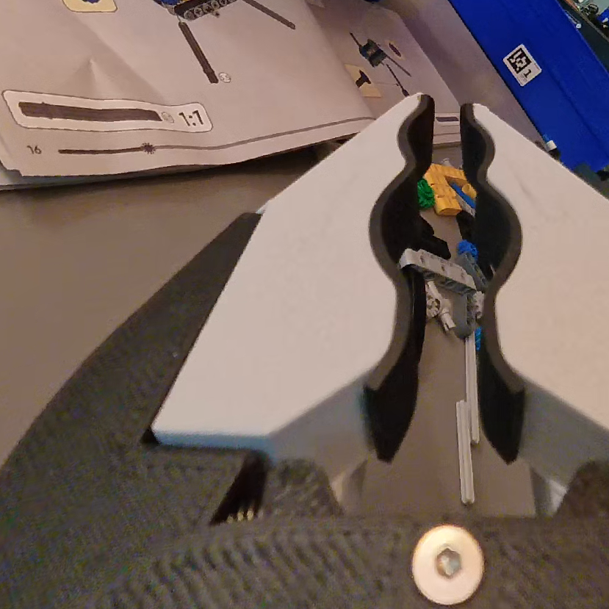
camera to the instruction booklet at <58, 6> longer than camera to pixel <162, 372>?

Yes.

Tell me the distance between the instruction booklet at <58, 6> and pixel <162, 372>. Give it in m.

About 0.160 metres.

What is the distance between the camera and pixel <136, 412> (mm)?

About 78 millimetres.

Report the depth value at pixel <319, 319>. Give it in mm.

About 82 millimetres.

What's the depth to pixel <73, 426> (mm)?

About 78 millimetres.

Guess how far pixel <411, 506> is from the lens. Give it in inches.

About 8.0 inches.

